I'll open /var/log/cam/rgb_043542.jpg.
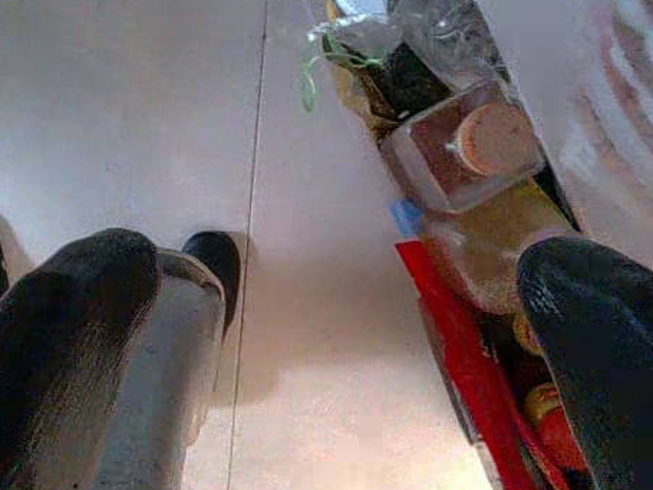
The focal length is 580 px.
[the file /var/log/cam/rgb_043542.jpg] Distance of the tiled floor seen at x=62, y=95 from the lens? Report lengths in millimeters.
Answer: It's roughly 611 millimetres from the lens.
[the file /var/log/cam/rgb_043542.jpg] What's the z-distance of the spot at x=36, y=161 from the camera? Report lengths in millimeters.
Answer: Roughly 616 millimetres.
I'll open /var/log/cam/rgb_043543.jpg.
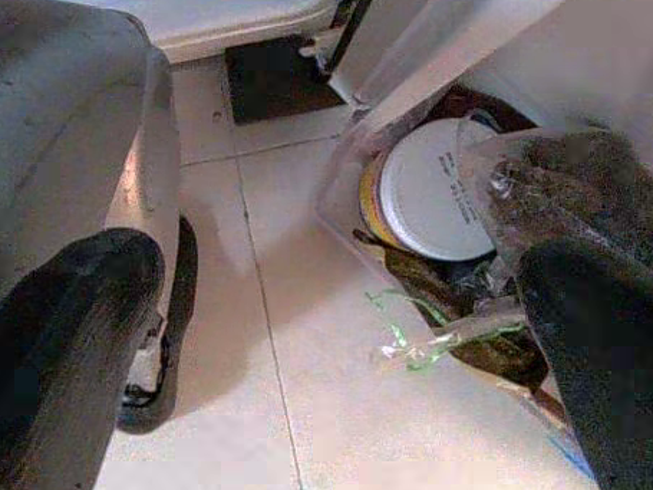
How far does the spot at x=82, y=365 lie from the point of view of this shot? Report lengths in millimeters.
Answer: Close to 70 millimetres.
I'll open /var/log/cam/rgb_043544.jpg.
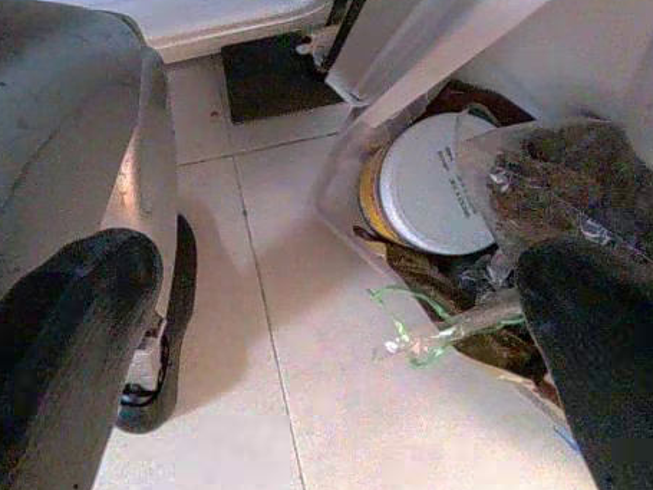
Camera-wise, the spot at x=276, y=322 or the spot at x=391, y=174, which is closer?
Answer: That's the spot at x=391, y=174.
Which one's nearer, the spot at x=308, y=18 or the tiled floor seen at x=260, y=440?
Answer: The spot at x=308, y=18 sits closer.
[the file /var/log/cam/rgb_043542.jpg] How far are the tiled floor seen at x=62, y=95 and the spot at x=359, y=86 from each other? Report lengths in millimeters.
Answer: 361 millimetres
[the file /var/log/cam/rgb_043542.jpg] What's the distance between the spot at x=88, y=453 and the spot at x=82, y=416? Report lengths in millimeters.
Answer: Estimated: 7 millimetres.
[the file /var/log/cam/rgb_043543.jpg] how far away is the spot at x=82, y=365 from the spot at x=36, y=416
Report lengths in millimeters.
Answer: Estimated: 10 millimetres.
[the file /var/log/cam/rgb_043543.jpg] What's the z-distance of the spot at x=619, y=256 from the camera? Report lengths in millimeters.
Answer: Its depth is about 90 millimetres.
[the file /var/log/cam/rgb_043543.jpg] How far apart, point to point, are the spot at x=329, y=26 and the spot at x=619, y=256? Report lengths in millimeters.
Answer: Approximately 400 millimetres.
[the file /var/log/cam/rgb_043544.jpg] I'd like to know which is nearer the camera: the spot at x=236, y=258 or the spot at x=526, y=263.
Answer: The nearer one is the spot at x=526, y=263.
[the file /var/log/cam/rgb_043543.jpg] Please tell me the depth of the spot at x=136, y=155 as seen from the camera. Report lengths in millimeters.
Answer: Roughly 164 millimetres from the viewpoint.
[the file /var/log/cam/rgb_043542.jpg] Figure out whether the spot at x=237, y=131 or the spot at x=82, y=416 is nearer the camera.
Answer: It looks like the spot at x=82, y=416 is nearer.
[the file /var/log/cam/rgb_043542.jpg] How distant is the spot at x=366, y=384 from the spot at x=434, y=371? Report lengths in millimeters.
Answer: About 77 millimetres, straight-line.
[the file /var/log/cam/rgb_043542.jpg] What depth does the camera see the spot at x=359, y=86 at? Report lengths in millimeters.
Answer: That's 441 millimetres.
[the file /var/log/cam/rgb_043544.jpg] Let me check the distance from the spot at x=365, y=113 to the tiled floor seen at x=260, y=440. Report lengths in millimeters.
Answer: Looks like 339 millimetres.
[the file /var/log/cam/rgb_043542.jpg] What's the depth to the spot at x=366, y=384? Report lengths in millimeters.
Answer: Approximately 665 millimetres.
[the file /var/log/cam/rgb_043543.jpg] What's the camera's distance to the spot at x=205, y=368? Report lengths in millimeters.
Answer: Looks like 547 millimetres.
